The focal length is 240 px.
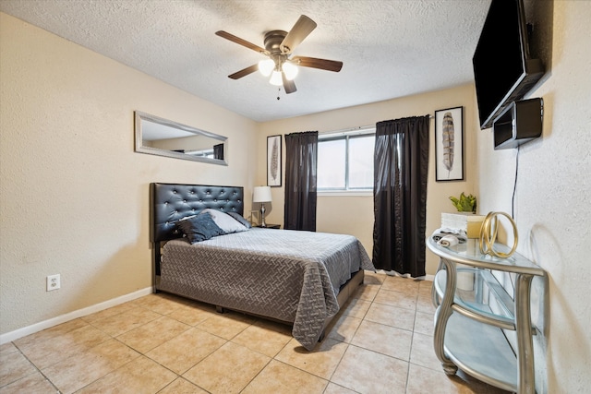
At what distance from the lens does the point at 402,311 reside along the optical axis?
2307mm

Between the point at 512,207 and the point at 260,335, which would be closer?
the point at 512,207

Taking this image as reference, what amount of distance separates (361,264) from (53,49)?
363 cm

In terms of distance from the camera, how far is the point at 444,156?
10.1 ft

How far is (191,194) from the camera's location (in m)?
3.08

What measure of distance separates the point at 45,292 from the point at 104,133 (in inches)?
58.7

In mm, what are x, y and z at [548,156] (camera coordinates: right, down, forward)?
(1143, -183, 1074)

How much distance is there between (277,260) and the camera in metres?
1.98

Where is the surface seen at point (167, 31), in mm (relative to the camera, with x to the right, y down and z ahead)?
(-1073, -1387, 2000)

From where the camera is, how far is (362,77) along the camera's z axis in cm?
276

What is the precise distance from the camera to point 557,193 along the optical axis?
39.6 inches

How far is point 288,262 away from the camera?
6.34 feet

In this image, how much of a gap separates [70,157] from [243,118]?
2.48 metres

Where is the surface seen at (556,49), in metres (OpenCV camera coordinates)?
(1.10, -0.62, 1.00)

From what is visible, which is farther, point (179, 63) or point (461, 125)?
point (461, 125)

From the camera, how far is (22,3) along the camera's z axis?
67.1 inches

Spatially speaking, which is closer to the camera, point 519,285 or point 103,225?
point 519,285

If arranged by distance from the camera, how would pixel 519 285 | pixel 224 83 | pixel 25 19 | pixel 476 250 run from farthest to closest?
1. pixel 224 83
2. pixel 25 19
3. pixel 476 250
4. pixel 519 285

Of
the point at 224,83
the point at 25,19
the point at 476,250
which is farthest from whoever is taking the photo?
the point at 224,83

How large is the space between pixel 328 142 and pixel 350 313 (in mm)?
2640

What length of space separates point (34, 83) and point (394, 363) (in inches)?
137

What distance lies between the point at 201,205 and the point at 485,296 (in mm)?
3118

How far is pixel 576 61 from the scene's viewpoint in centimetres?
88
